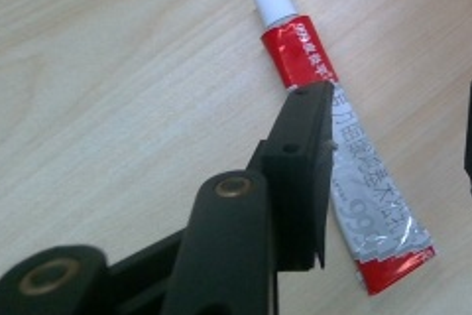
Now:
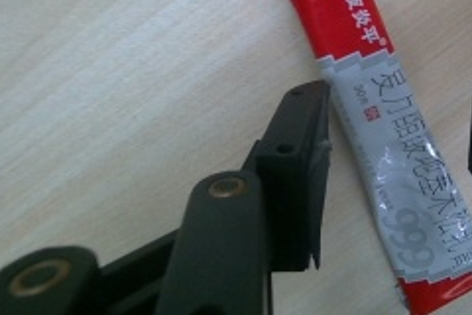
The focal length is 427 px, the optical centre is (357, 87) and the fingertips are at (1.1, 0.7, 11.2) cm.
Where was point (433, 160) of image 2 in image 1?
[372, 158]
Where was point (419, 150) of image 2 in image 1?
[362, 151]
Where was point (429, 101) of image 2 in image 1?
[371, 122]
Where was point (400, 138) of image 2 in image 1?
[346, 142]
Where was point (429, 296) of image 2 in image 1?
[380, 273]
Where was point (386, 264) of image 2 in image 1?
[345, 248]
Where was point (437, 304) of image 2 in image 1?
[388, 281]
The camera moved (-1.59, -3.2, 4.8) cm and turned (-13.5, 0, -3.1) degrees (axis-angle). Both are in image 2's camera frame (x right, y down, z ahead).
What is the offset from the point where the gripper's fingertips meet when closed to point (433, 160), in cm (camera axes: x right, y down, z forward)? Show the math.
Match in image 1: (372, 158)
Lens distortion: small
Corrected for the turn = (372, 158) rotated by (13.5, 0, 3.1) degrees = (371, 57)
Parallax in y = 57 - 160 = -103 px
Pixels from centre = 57 - 87 = -30 px
Depth = (focal length * move down - pixels from centre * move ahead) / parallax = (427 * (-3.2) - (-30) * 4.8) / (-103) = (-1366.4 - (-144)) / (-103) = -1222.4 / (-103) = 11.9 cm
Right of the camera = (x - centre x) * depth / focal length = (433 - 357) * 11.9 / 427 = 2.1 cm
Down from the camera = (y - centre y) * depth / focal length = (160 - 87) * 11.9 / 427 = 2.0 cm
From the fingertips = (right, down, depth) - fingertips = (2.1, 2.0, 11.9) - (1.1, 0.7, 11.2) = (1.0, 1.3, 0.7) cm
Would closing now pinch that exact spot? maybe
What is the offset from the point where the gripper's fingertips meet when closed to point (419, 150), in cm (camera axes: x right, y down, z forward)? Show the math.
Match in image 1: (362, 151)
Lens distortion: small
Corrected for the turn = (362, 151) rotated by (13.5, 0, 3.1) degrees = (361, 50)
Parallax in y = 50 - 150 = -100 px
Pixels from centre = 50 - 87 = -37 px
Depth = (focal length * move down - pixels from centre * move ahead) / parallax = (427 * (-3.2) - (-37) * 4.8) / (-100) = (-1366.4 - (-177.6)) / (-100) = -1188.8 / (-100) = 11.9 cm
Right of the camera = (x - centre x) * depth / focal length = (419 - 357) * 11.9 / 427 = 1.7 cm
Down from the camera = (y - centre y) * depth / focal length = (150 - 87) * 11.9 / 427 = 1.8 cm
From the fingertips = (right, down, depth) - fingertips = (1.7, 1.8, 11.9) - (1.1, 0.7, 11.2) = (0.6, 1.1, 0.7) cm
Would closing now pinch that exact spot? maybe
